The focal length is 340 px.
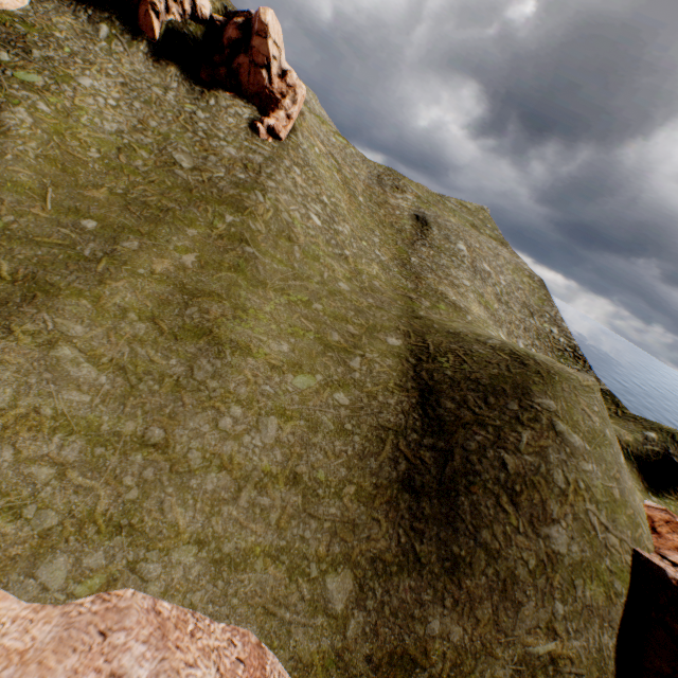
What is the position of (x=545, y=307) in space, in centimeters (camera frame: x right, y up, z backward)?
(3088, 468, -5081)

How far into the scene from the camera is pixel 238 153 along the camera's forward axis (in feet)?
102

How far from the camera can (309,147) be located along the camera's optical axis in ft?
132

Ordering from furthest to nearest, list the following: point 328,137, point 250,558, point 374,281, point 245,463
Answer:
point 328,137
point 374,281
point 245,463
point 250,558

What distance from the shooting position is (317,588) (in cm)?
1411

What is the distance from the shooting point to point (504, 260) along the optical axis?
53719 mm

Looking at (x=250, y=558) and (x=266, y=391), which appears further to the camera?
(x=266, y=391)

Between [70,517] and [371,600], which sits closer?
[70,517]

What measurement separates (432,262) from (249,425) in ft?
104

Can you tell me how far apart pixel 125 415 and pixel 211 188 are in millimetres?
19568

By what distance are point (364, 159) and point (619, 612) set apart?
61640 mm

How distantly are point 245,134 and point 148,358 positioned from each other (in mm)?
27107

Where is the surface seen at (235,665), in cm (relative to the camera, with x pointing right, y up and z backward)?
(-347, -1097, -1138)

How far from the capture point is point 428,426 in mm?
19406

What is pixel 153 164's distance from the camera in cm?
2605

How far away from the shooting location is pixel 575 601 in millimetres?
15672

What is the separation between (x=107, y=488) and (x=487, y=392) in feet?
64.6

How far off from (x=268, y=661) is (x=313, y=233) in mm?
28185

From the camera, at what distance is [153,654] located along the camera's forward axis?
10414mm

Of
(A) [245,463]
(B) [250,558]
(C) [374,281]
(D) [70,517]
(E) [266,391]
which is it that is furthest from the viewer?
(C) [374,281]

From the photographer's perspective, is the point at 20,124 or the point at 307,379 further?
the point at 20,124

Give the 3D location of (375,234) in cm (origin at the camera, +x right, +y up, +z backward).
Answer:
(435, 1241, -4031)

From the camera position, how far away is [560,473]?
1788cm
